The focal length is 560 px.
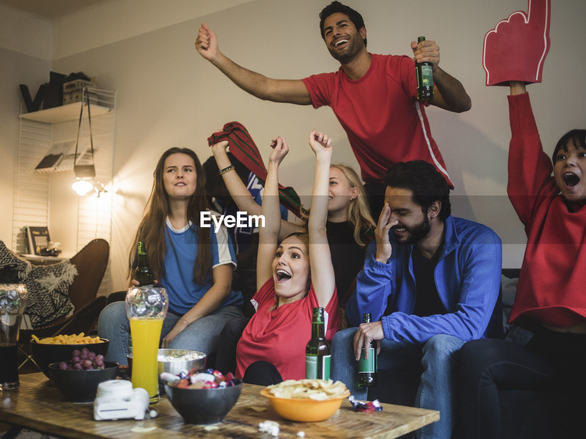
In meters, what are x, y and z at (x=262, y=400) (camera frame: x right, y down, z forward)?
(-0.08, 0.46, 1.42)

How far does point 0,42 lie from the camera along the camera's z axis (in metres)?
4.68

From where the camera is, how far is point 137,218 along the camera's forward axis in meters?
4.33

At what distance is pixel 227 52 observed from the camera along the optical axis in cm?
393

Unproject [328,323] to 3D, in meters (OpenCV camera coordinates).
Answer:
(0.13, 0.38, 2.04)

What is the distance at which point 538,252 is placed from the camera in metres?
1.94

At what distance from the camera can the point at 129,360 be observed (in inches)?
59.4

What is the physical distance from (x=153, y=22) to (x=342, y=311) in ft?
10.4

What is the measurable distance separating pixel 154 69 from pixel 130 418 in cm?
357

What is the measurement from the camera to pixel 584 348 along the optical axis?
1718 mm

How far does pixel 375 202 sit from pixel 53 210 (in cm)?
333

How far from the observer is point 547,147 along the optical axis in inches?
105

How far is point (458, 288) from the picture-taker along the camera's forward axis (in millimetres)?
2038

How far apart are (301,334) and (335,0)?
199cm

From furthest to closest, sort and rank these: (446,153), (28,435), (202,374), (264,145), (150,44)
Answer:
(150,44)
(264,145)
(446,153)
(28,435)
(202,374)

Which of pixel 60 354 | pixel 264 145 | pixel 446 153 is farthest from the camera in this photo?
pixel 264 145

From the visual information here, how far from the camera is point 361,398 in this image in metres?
1.84

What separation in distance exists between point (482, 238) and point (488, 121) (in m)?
1.00

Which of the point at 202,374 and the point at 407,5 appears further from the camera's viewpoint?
the point at 407,5

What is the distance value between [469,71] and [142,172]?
8.36 ft

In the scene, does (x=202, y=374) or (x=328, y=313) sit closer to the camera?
(x=202, y=374)

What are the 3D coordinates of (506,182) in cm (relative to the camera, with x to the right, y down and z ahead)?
(104, -18, 276)

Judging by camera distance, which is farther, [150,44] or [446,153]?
[150,44]
